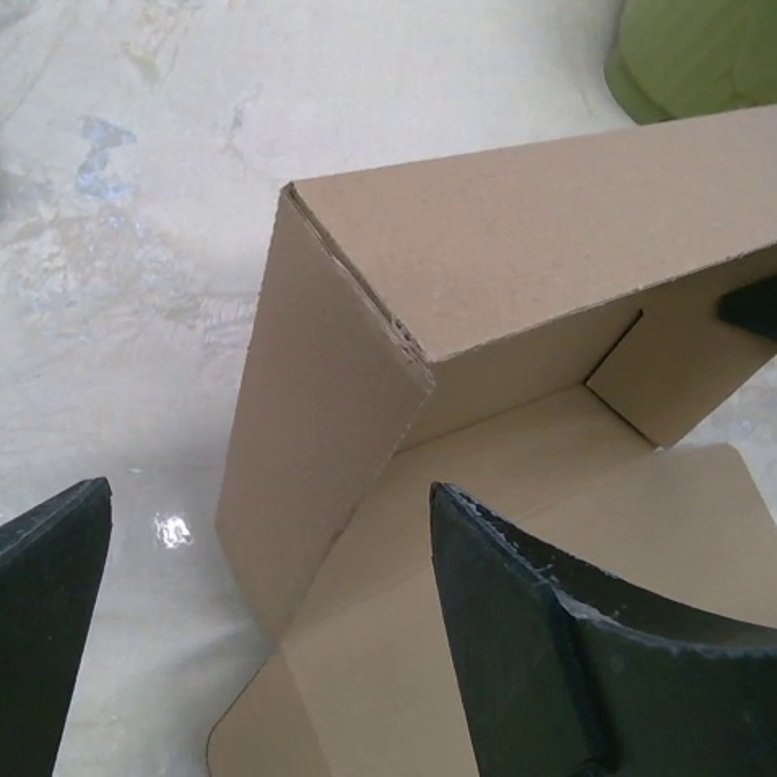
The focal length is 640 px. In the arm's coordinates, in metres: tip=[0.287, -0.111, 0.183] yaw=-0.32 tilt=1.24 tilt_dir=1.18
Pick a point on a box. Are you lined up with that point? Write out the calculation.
Box: at (490, 322)
Where the gripper would land if it went straight down: (205, 575)
Gap right in the picture ≈ 0.041 m
Gap up in the picture ≈ 0.032 m
Picture right, in the arm's axes = (cos(yaw), sin(yaw)) = (cos(-0.32), sin(-0.32)) = (0.949, -0.315)
Picture up, in the arm's axes = (-sin(yaw), cos(yaw)) = (0.315, 0.949)
Move = gap right × picture right + gap up × picture up = 0.041 × (0.949, -0.315) + 0.032 × (0.315, 0.949) = (0.049, 0.017) m
Goal = tip + move = (0.287, -0.111) + (0.049, 0.017) = (0.336, -0.094) m
Length of the move = √(0.049² + 0.017²) = 0.052 m
Lined up (within 0.02 m)? 0.052 ≥ 0.02, so no
